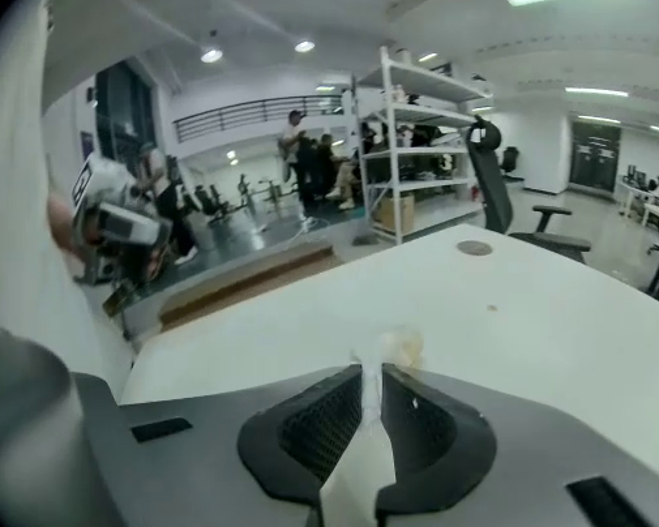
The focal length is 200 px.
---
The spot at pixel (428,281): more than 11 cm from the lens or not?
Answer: Yes.
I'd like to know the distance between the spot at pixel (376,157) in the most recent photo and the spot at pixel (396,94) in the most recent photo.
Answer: 74 cm.
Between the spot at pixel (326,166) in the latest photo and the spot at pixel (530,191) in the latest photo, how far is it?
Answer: 583 cm.
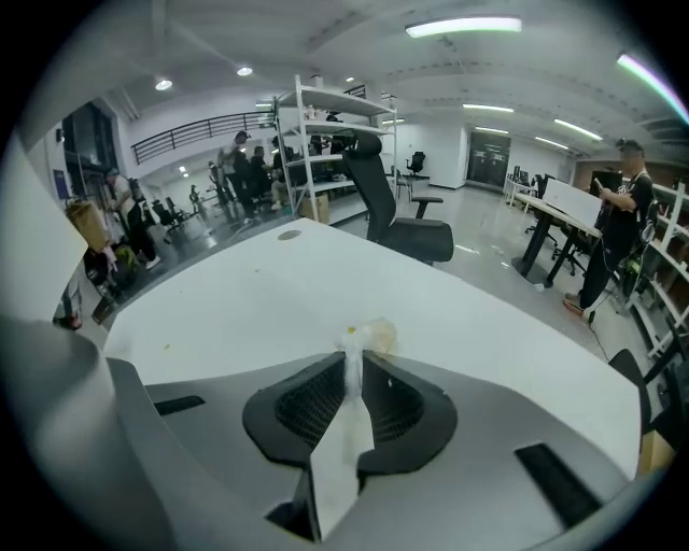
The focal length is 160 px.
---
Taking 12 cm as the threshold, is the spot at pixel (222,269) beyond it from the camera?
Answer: Yes.
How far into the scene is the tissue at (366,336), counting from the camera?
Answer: 12 cm.
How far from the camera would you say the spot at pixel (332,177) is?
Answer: 222 cm.
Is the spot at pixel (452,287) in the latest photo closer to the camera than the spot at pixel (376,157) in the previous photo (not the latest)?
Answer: Yes.
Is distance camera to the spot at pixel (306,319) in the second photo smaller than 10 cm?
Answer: No.
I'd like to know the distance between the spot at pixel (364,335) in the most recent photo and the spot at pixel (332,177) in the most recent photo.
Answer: 261 cm.
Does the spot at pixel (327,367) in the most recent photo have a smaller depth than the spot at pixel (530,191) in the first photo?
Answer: Yes.
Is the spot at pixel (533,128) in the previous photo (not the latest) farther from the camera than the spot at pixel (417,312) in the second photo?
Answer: Yes.
